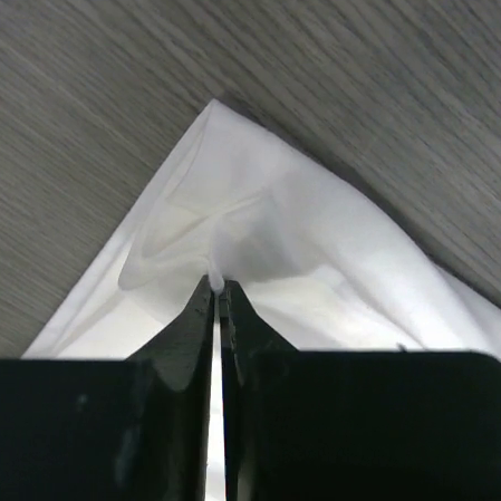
What's the remaining forward stroke to the white cloth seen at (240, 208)? Reply in plain English.
Answer:
Estimated 0.8 inches.
Find the left/right offset of the white cloth relative to the tips of the gripper. Reply in plain English.
Answer:
Probably 0.3 inches to the right.
